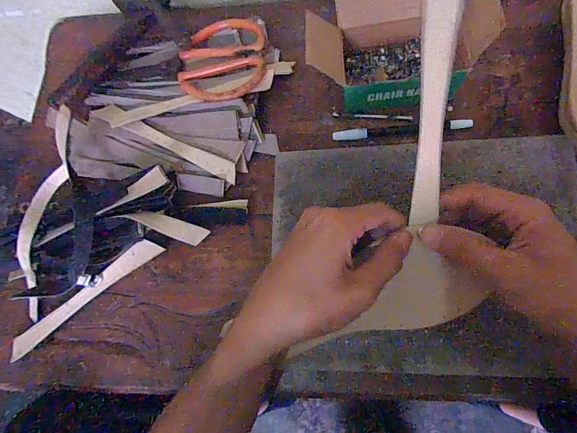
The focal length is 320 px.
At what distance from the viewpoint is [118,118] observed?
0.383 meters

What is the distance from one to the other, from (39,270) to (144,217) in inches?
4.59

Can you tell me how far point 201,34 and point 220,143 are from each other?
5.35 inches

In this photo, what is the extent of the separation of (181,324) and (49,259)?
14.7cm

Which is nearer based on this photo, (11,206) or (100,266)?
(100,266)

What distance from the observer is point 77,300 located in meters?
0.357

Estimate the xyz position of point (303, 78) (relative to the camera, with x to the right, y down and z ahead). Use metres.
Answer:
(0.019, -0.152, 0.357)

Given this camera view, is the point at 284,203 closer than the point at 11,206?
Yes

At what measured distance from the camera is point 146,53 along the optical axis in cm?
39.5

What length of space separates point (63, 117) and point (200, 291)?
22.2cm

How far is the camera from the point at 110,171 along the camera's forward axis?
1.278 ft

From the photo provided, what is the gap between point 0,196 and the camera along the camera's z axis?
0.376 metres

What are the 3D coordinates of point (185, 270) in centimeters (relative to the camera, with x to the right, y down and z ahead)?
(-10.5, 5.6, 35.5)

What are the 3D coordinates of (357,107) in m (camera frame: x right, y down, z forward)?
(0.077, -0.119, 0.345)

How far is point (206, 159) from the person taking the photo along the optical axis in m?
0.355

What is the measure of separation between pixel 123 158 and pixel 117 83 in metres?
0.086

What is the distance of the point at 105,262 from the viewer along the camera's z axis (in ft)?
1.163

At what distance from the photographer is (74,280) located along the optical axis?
1.132ft

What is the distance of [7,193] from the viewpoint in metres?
0.388

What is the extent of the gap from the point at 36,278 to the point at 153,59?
264mm
